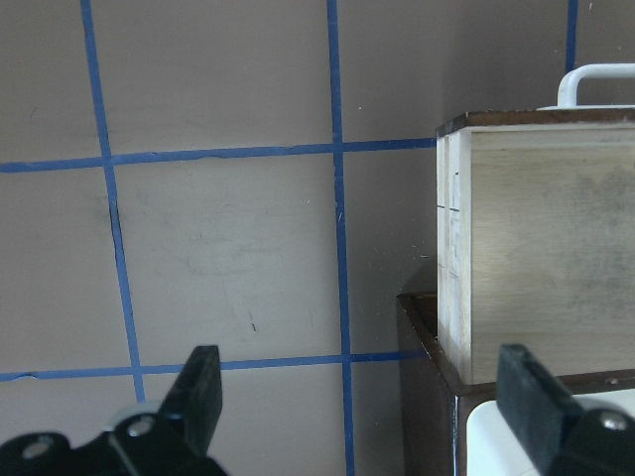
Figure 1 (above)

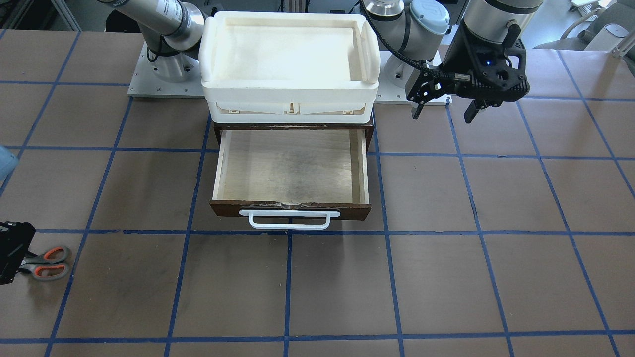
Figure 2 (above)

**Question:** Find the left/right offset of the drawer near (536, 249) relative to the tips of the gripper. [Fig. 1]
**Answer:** Right by 156 millimeters.

